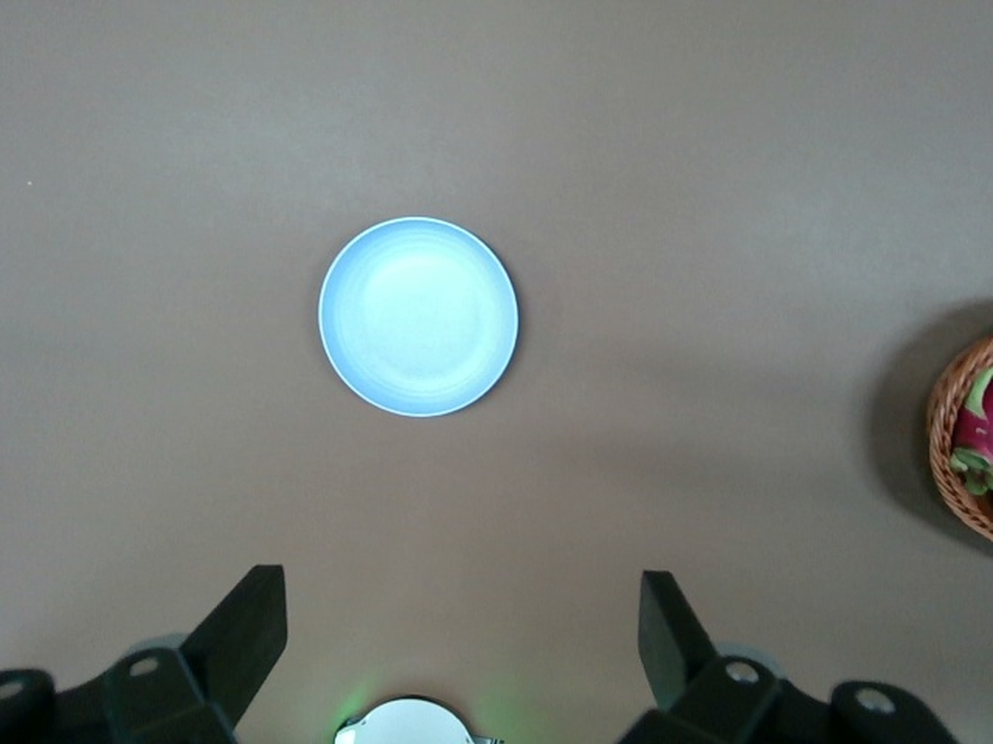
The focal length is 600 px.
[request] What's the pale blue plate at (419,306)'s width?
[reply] The estimated width of the pale blue plate at (419,306) is 0.200m.
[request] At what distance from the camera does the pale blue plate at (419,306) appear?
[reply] Along the camera's viewing axis, the pale blue plate at (419,306) is 0.614m out.
